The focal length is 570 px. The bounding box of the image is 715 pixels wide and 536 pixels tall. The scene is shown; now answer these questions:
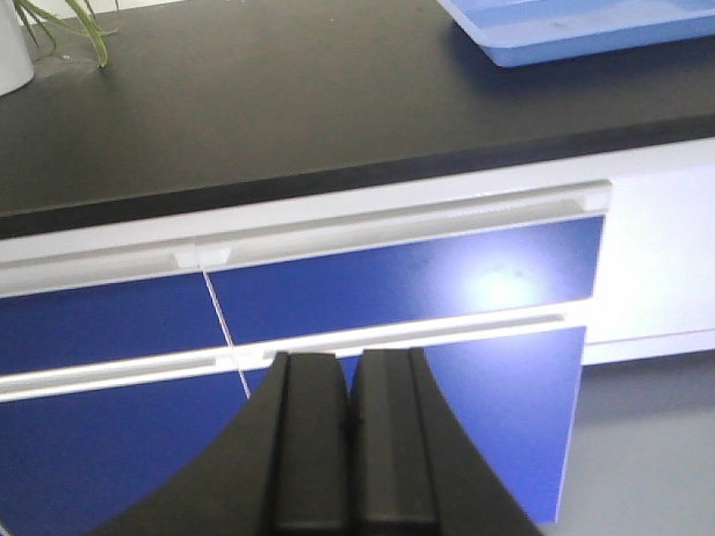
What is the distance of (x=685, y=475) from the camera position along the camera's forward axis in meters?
1.03

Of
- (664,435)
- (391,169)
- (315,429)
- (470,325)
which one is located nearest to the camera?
(315,429)

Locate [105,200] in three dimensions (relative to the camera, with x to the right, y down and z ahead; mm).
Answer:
(-209, -56, 472)

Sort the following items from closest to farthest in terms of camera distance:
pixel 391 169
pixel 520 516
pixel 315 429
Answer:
pixel 520 516 → pixel 315 429 → pixel 391 169

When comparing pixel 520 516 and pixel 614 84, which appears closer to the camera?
pixel 520 516

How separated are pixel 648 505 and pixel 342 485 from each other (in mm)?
1106

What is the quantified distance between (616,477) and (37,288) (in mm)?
976

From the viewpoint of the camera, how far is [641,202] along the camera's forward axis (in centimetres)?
101.4

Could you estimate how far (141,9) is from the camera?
93.1 cm

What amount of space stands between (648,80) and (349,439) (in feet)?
1.73

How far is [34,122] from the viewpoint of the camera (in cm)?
60.8

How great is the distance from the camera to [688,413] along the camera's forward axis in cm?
111.7

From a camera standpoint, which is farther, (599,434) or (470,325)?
(599,434)

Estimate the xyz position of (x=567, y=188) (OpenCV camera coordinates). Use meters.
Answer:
(0.187, -0.071, 0.514)

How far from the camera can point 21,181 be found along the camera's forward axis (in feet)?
1.67

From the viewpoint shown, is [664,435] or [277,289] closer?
[277,289]

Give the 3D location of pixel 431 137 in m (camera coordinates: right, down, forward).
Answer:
(0.062, -0.110, 0.480)

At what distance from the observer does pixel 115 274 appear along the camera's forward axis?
53.8cm

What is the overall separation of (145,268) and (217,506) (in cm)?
49.8

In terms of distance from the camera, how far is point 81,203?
47.3cm

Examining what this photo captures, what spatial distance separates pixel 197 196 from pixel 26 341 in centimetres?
27.2

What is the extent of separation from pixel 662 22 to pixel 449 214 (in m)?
0.28

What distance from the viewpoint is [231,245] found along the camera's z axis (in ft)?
1.72
